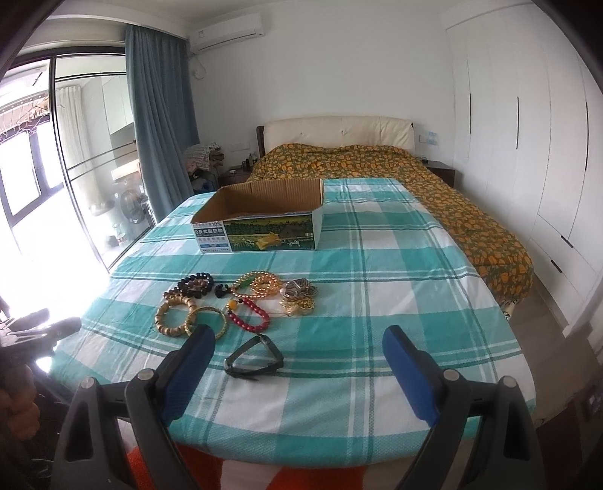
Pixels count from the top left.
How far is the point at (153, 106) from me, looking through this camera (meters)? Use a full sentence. From where the picture was taken, the point at (153, 106) is about 1.35 m away.
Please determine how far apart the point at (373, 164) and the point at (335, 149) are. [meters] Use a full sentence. The point at (373, 164) and the point at (335, 149) are 0.43 m apart.
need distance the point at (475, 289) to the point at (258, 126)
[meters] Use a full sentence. Taking depth into account, the point at (475, 289) and the point at (258, 126) are 2.57 m apart.
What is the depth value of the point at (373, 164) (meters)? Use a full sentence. From where the picture was taken, the point at (373, 164) is about 1.97 m away.
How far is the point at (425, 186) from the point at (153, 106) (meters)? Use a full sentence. A straight line from the point at (425, 186) to the point at (153, 106) would be 2.32 m long.
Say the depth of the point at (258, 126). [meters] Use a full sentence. The point at (258, 126) lies at roughly 2.24 m from the camera.
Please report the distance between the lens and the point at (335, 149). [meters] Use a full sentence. The camera sees the point at (335, 149) at a depth of 2.12 m.
